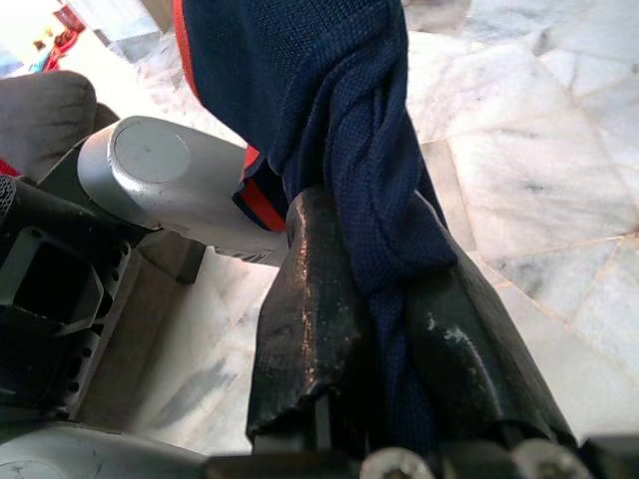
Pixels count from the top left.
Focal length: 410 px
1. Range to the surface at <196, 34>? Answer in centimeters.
Close to 10.8cm.
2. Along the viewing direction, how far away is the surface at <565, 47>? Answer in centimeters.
102.2cm, roughly.
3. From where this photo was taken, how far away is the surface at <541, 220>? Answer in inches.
About 32.7in.
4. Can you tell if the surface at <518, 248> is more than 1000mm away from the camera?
no
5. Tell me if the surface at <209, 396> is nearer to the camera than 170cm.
yes
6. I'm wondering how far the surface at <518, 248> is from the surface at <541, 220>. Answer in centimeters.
Straight line: 8.2cm.
